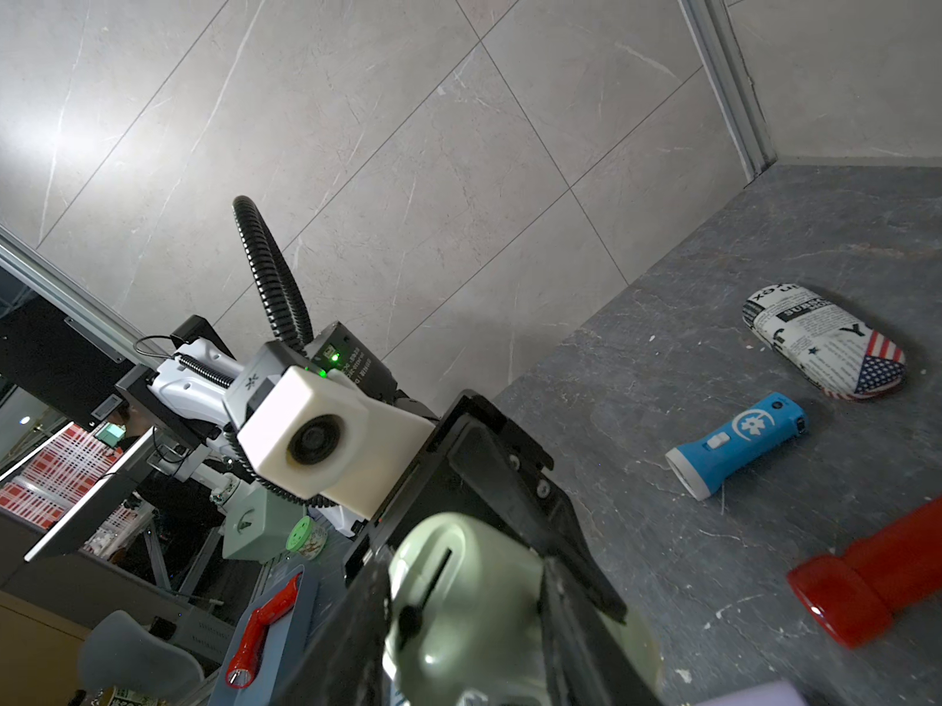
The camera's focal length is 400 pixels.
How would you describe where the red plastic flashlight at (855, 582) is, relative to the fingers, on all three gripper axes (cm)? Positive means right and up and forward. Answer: [24.2, -14.2, 10.1]
